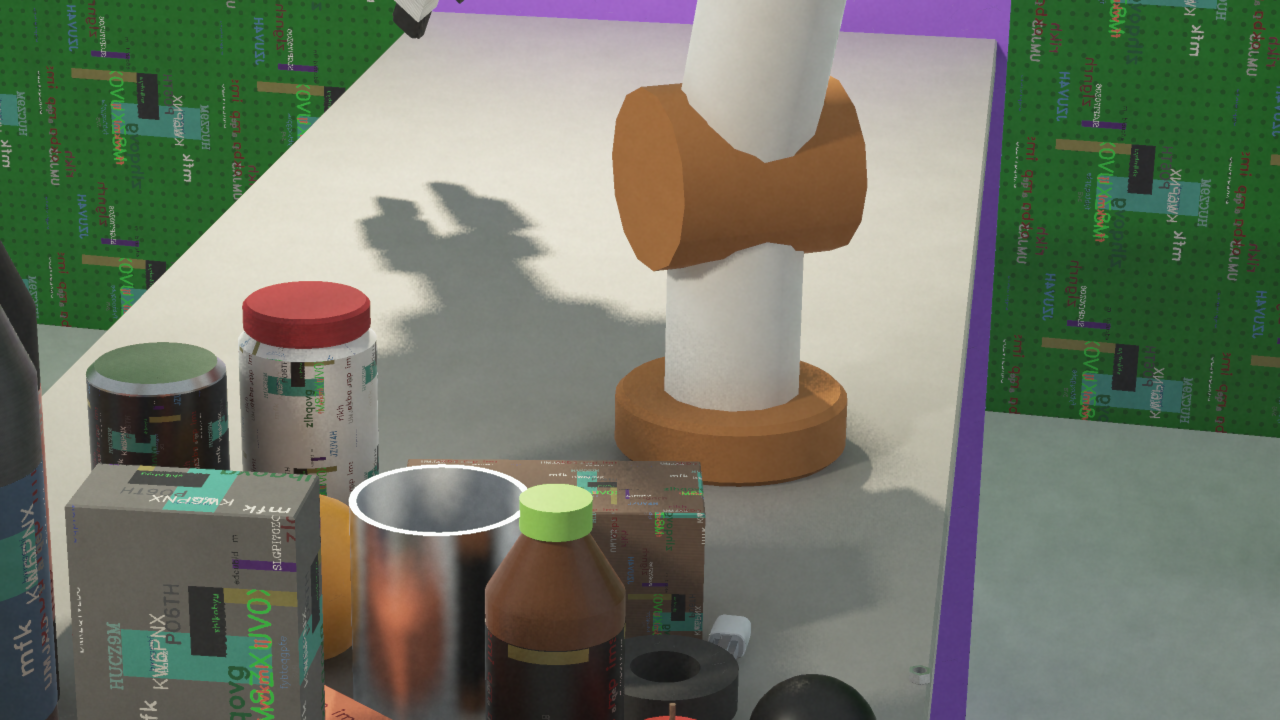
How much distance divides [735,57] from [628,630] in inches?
12.23

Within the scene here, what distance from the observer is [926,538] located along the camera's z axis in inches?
56.19

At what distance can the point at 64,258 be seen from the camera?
4006 millimetres

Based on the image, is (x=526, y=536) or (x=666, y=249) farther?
(x=666, y=249)

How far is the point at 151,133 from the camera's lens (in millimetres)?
3909

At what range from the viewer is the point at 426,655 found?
1.185 meters

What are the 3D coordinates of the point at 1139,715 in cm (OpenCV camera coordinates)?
(53.4, 38.0, 293.0)

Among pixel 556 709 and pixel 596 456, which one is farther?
pixel 596 456

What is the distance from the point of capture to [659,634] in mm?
1293

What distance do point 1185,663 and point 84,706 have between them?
7.158 feet

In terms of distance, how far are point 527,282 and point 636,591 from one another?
0.556m

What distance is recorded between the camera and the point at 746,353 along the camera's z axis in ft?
4.882

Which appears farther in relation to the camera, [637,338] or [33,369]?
[637,338]

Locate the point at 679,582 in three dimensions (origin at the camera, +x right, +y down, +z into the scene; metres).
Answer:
(0.019, 0.104, 1.284)

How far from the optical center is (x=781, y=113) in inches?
56.15

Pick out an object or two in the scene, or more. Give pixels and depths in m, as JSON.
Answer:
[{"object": "mug", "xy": [426, 586], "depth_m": 1.173}, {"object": "jar", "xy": [309, 384], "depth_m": 1.307}]

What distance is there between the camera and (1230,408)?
12.140 feet

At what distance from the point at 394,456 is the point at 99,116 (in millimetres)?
2511
